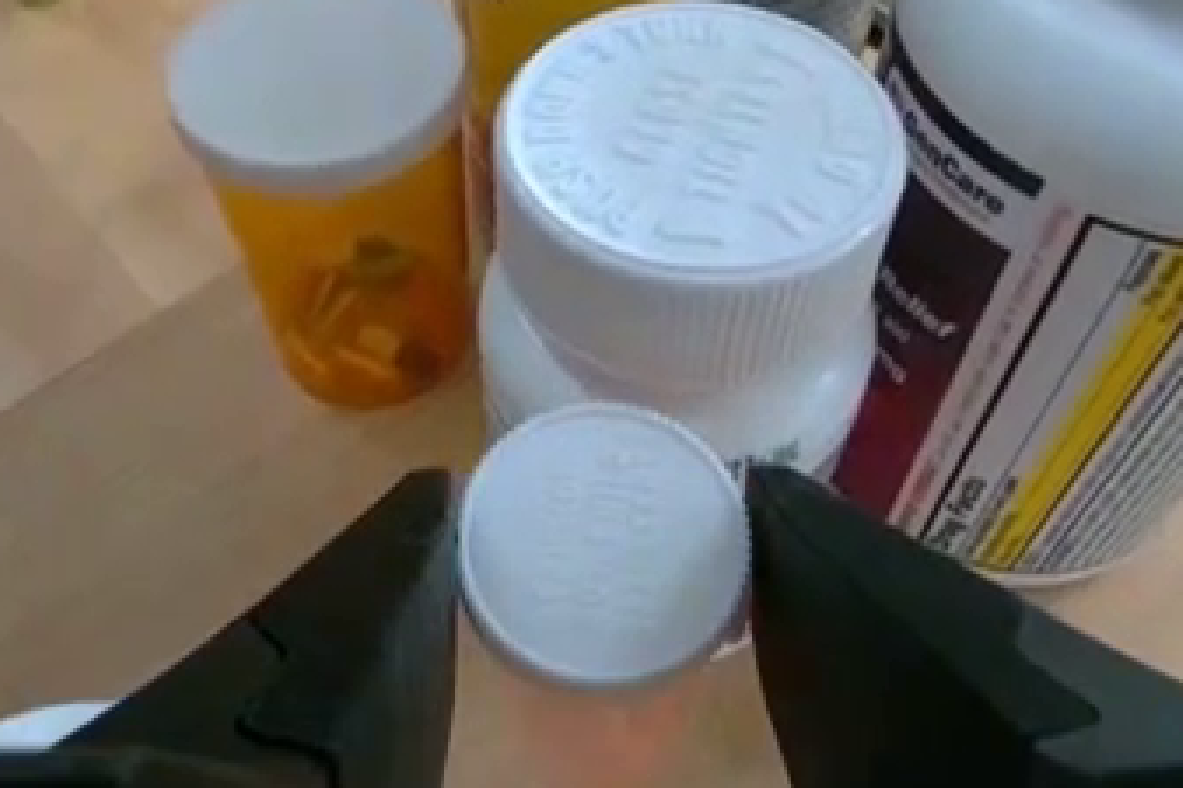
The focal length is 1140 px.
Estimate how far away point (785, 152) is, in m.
0.117
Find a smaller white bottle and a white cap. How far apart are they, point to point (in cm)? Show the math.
Smaller white bottle: at (701, 148), depth ~ 11.8 cm
White cap: at (600, 523), depth ~ 10.1 cm
Offset across the image ~ 3.8 cm
Depth offset = 11.8 - 10.1 = 1.7 cm
Total distance = sqrt(offset across the image**2 + depth offset**2) = sqrt(3.8**2 + 1.7**2) = 4.2 cm
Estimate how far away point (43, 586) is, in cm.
19.2
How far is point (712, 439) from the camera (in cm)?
12.8
